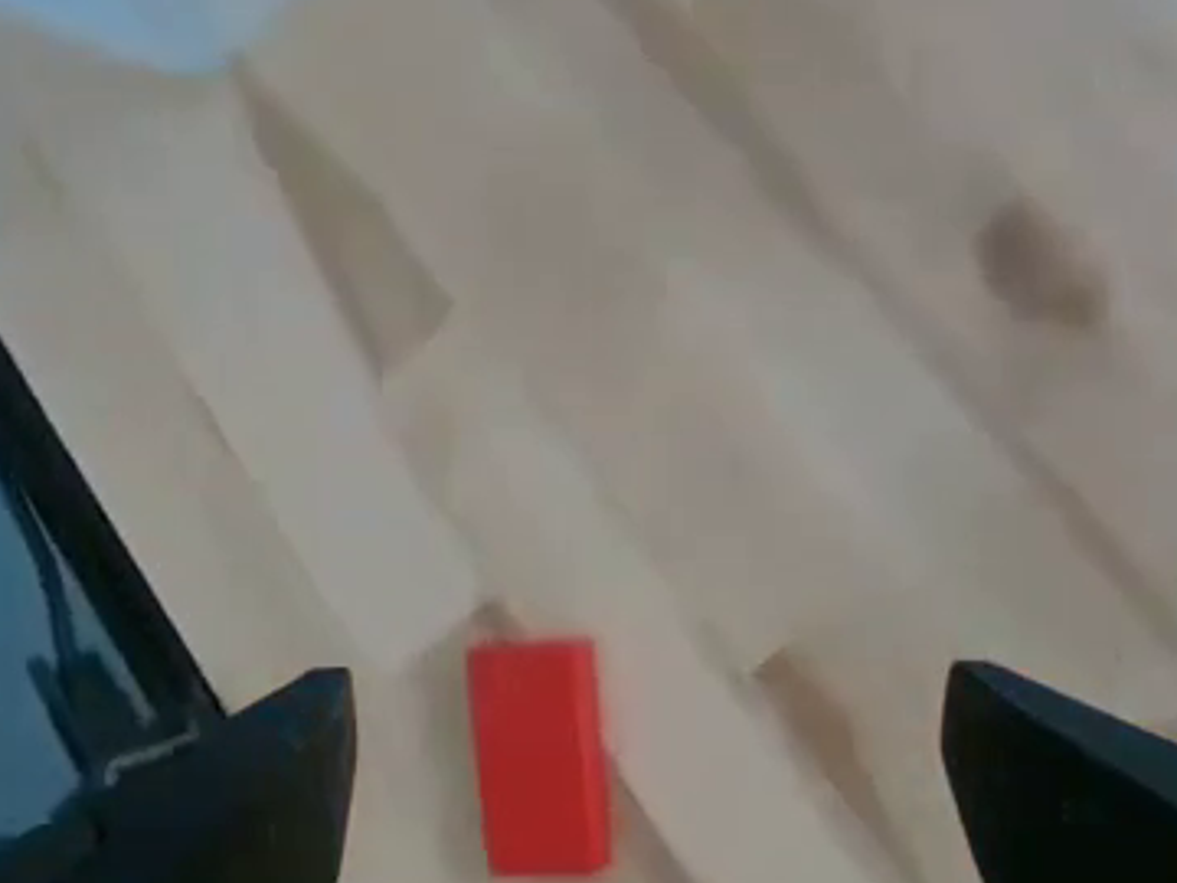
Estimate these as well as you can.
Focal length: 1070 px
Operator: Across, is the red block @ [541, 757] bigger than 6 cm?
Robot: Nope.
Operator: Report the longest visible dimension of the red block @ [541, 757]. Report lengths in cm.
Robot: 6.2 cm.
